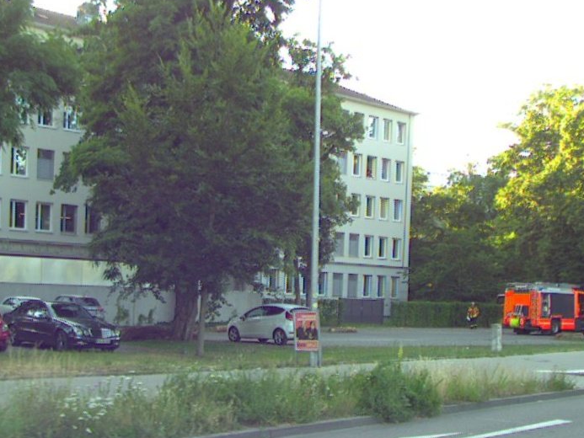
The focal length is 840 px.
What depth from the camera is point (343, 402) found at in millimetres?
12230

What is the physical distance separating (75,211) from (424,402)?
4281 cm

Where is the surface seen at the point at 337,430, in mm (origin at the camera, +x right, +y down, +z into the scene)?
(590, 2684, 11105)

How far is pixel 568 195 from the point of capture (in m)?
69.3

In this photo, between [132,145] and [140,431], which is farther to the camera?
[132,145]

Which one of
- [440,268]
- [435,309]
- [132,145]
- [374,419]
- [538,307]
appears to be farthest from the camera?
[440,268]

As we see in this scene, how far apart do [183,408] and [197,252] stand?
1051 cm

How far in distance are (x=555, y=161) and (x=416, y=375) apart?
60465 millimetres

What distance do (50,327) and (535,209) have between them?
2477 inches

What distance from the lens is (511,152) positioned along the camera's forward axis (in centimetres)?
8263

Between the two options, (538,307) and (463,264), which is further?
(463,264)

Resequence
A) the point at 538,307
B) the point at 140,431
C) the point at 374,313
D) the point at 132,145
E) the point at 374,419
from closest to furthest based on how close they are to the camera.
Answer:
1. the point at 140,431
2. the point at 374,419
3. the point at 132,145
4. the point at 538,307
5. the point at 374,313

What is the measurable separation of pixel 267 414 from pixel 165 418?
63.4 inches

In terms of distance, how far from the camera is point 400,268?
7001cm

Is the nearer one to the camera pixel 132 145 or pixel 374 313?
pixel 132 145

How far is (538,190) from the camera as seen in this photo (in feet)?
233

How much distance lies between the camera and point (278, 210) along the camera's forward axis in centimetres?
2101

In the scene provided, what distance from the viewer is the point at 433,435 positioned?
10.7 meters

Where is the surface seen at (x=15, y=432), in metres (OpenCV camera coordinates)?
(-2.76, 2.05, 7.95)

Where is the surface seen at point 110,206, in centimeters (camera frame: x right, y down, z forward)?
(-564, -41, 2575)

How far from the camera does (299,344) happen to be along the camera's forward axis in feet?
63.4

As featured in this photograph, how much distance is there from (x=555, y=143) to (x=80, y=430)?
74.9m

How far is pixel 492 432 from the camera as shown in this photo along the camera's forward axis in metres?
11.1
